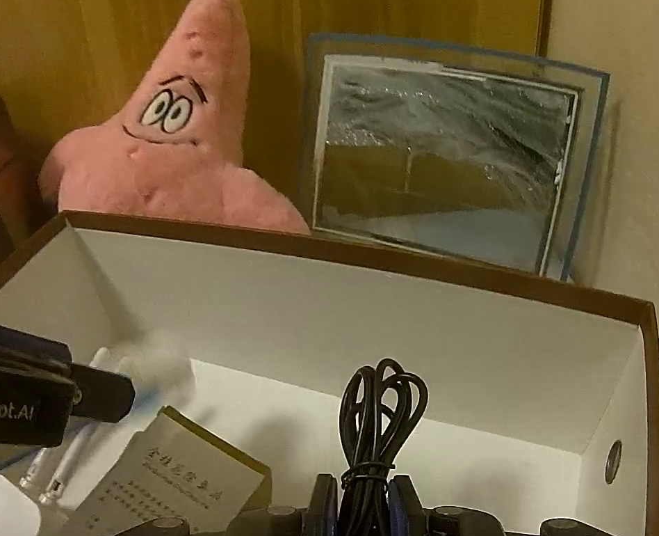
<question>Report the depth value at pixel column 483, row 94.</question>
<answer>Pixel column 483, row 94 sits about 33.0 centimetres away.</answer>
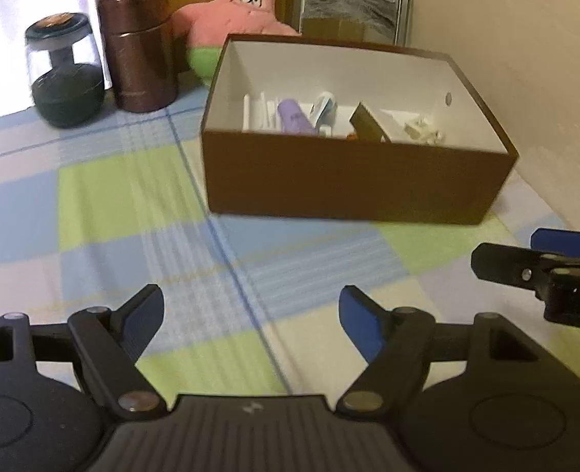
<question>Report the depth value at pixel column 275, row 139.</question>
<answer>Pixel column 275, row 139 sits about 34.1 centimetres away.</answer>
